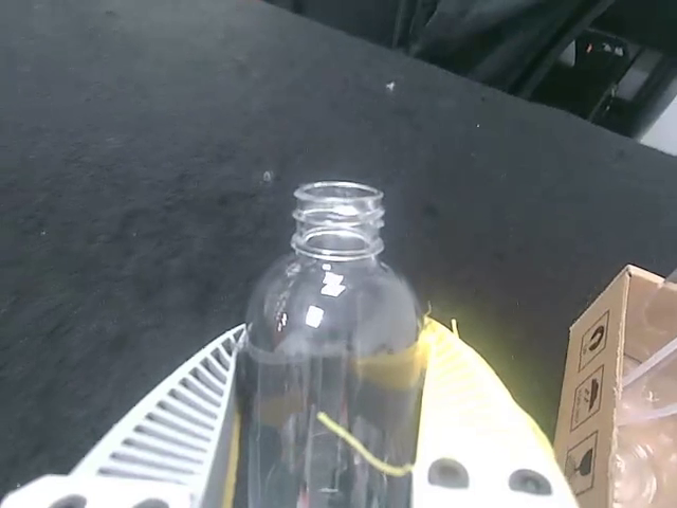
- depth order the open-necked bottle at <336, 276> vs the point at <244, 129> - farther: the point at <244, 129>
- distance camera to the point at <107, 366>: 0.207 m
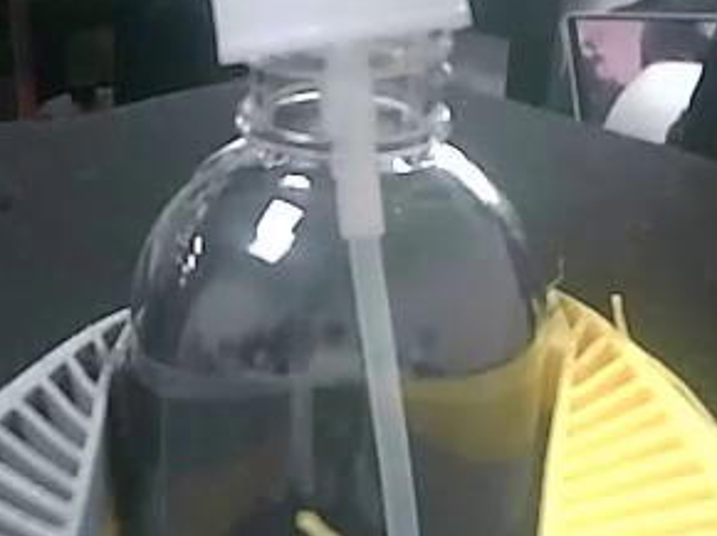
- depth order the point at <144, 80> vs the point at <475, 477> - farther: the point at <144, 80>
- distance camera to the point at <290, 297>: 0.101 m
